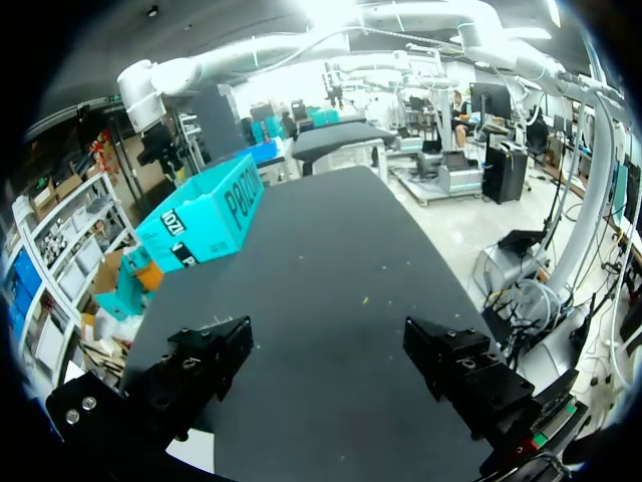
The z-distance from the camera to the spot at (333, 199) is 23.3 in.
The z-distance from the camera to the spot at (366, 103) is 143.3 in.
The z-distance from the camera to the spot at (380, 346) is 9.6 in.
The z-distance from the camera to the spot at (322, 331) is 11.0 in.
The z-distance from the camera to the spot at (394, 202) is 20.2 in.
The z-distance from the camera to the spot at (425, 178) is 81.9 in.
